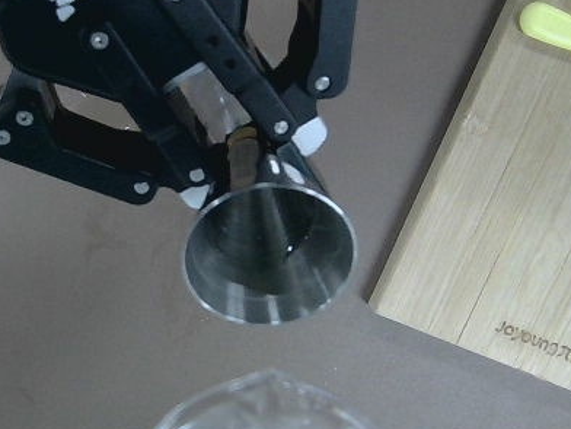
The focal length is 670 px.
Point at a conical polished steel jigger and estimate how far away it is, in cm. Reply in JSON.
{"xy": [270, 254], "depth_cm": 22.5}
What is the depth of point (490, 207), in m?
0.455
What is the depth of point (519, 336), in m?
0.470
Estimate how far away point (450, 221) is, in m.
0.456
